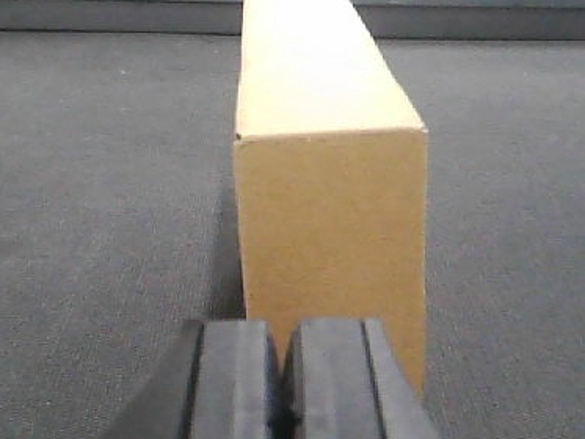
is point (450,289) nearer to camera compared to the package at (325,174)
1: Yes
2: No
2
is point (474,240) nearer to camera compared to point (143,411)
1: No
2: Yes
1
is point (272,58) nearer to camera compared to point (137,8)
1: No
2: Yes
2
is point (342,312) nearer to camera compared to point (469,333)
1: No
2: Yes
2
